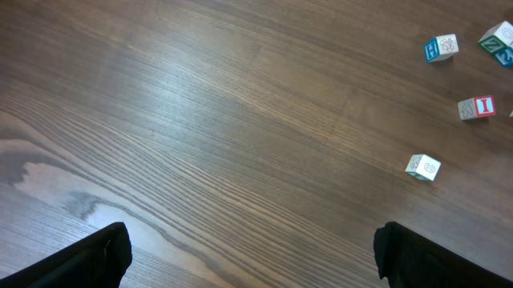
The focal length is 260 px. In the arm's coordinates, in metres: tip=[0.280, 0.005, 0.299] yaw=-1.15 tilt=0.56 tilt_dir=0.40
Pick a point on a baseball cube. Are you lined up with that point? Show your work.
Baseball cube: at (422, 167)
Where the gripper would land: (253, 186)
Error right in the image ≈ 0.251 m
Error up in the image ≈ 0.031 m
Image right, in the arm's axes = (cos(yaw), sin(yaw)) = (cos(-1.15), sin(-1.15)) = (0.408, -0.913)
Image up, in the arm's axes = (-sin(yaw), cos(yaw)) = (0.913, 0.408)
Move = error right × image right + error up × image up = 0.251 × (0.408, -0.913) + 0.031 × (0.913, 0.408) = (0.131, -0.217) m
Goal = tip + move = (0.280, 0.005) + (0.131, -0.217) = (0.411, -0.212) m
Distance to move = √(0.131² + (-0.217)²) = 0.253 m
Lined up (within 0.02 m)? 0.253 ≥ 0.02, so no
